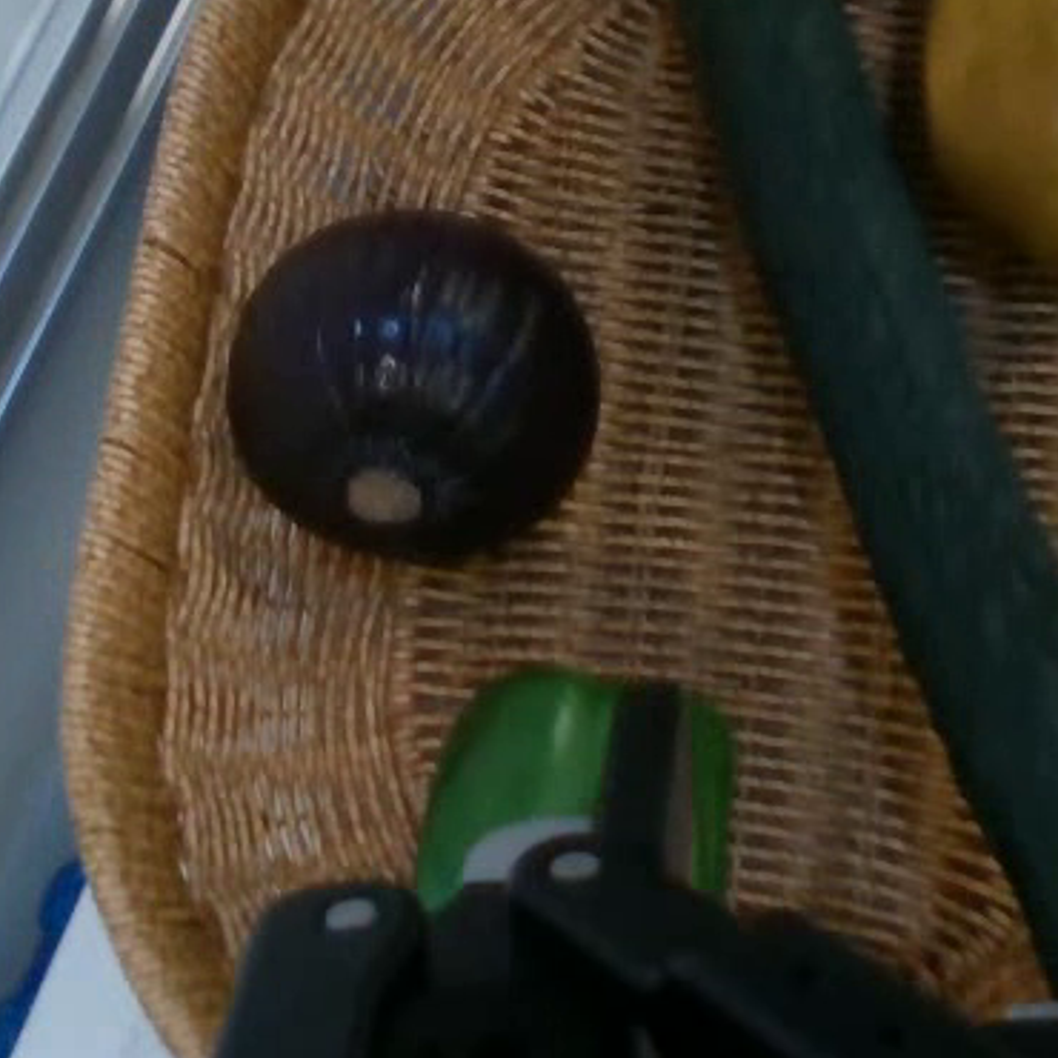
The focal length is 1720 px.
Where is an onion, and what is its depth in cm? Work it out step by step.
Pixel: (410, 378)
Endpoints: (231, 367), (595, 403)
Span in the image = √((595 - 231)² + (403 - 367)²) = 366 px
Actual span ≈ 7.7 cm
Distance from the camera = focal length · actual span / span in the image = 1720 · 7.7 / 366 = 36.2 cm
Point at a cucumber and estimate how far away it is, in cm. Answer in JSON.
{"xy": [925, 418], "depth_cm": 35.7}
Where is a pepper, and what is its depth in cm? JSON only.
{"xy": [573, 782], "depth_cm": 33.4}
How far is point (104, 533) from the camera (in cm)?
36.5
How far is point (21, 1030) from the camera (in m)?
0.41
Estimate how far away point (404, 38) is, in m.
0.44
